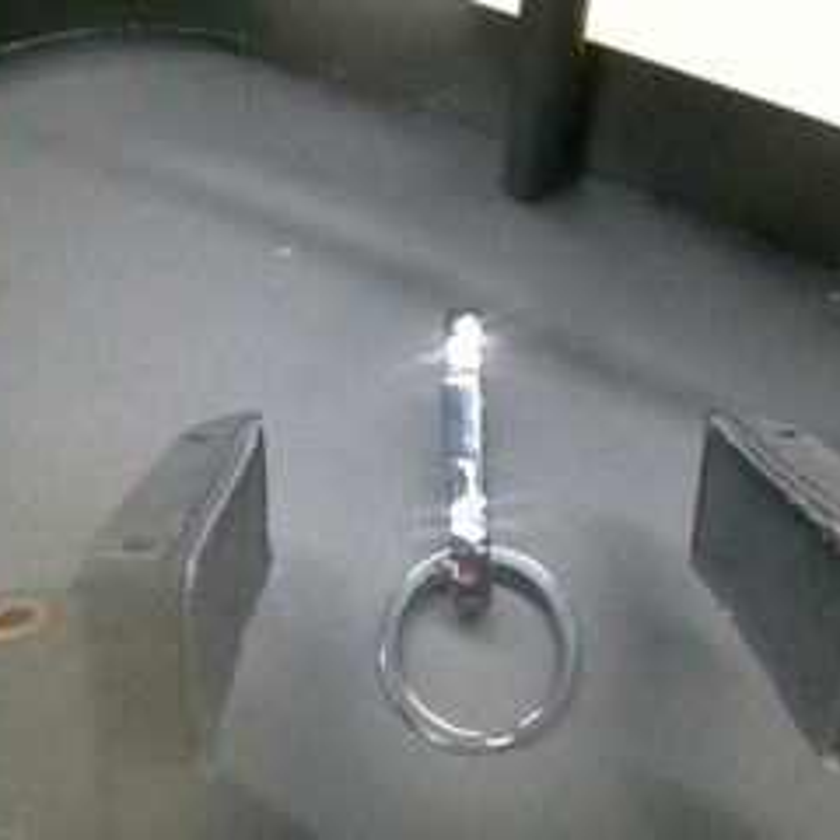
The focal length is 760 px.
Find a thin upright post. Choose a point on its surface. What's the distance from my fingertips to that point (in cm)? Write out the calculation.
Where the fingertips would meet: at (475, 463), depth ≈ 11.2 cm
Thin upright post: at (544, 89), depth ≈ 13.8 cm
Forward = object depth − fingertip depth = 13.8 − 11.2 = 2.6 cm
Right of the fingertips ≈ 1.5 cm
Down from the fingertips ≈ -6.7 cm
Distance = √(forward² + right² + down²) = √(2.6² + 1.5² + (-6.7)²) = 7.3 cm
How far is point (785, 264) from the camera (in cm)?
14.9
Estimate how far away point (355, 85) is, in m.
0.176
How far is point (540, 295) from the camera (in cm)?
14.8
